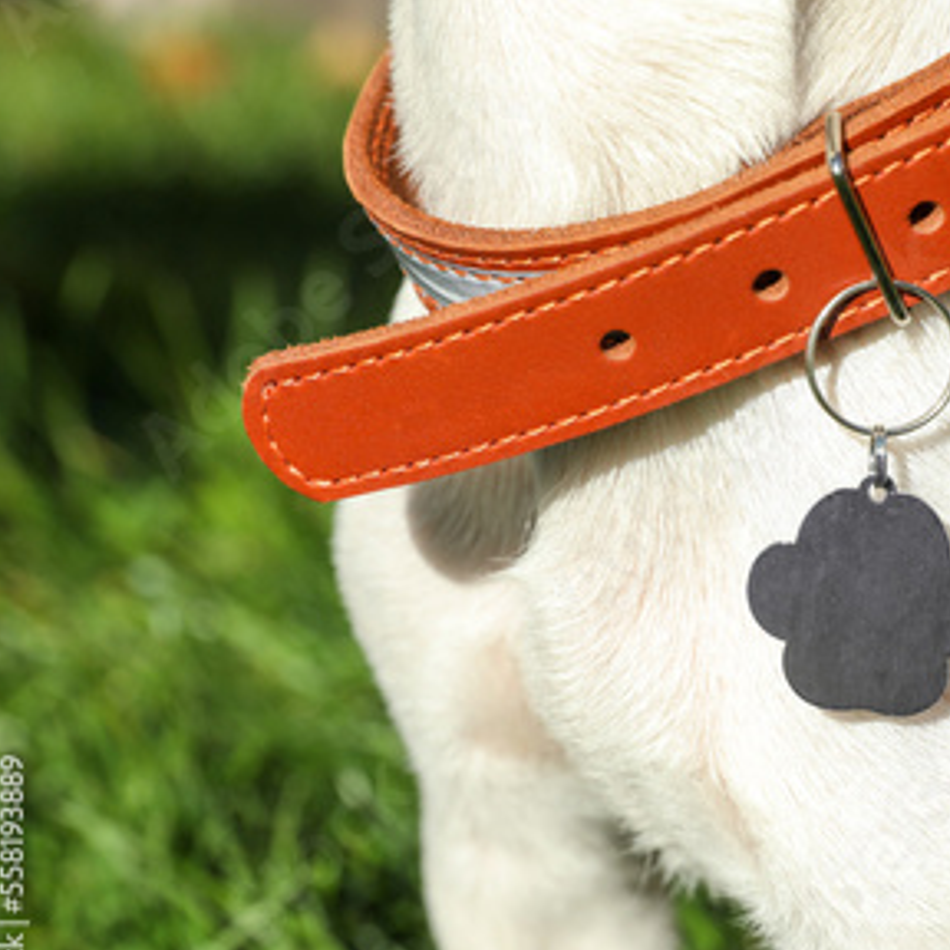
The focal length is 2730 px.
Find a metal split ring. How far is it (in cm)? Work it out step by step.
Location: (826, 328)
Opposite edges: (816, 318), (948, 404)
Size in pixels = √((948 − 816)² + (404 − 318)²) = 158 px
Physical size ≈ 2.4 cm
Distance from the camera = focal length × physical size ÷ size in pixels = 2730 × 2.4 ÷ 158 = 41.5 cm
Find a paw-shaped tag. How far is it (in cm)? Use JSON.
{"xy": [869, 601], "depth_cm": 41.8}
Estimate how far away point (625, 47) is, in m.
0.420
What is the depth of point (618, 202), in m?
0.429
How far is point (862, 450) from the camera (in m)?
0.429
